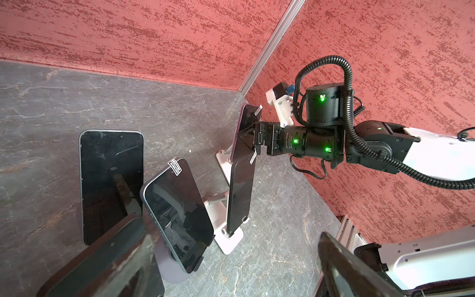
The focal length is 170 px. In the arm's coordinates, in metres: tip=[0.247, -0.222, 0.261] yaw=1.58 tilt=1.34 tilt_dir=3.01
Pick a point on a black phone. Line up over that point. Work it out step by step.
Black phone: at (245, 144)
Going straight down, the gripper lands: below the image
Error right in the image: about 0.100 m
Error up in the image: about 0.255 m
Image right, in the arm's axes = (cos(yaw), sin(yaw)) = (cos(1.58), sin(1.58)) = (-0.009, 1.000)
Image up, in the arm's axes = (-sin(yaw), cos(yaw)) = (-1.000, -0.009)
Move = error right * image right + error up * image up = 0.100 * (-0.009, 1.000) + 0.255 * (-1.000, -0.009) = (-0.256, 0.098) m
Goal = tip + move = (0.247, -0.222) + (-0.256, 0.098) = (-0.009, -0.124) m
Distance to move = sqrt((-0.256)^2 + 0.098^2) = 0.274 m
Lined up to begin with (within 0.02 m)? 0.274 >= 0.02, so no
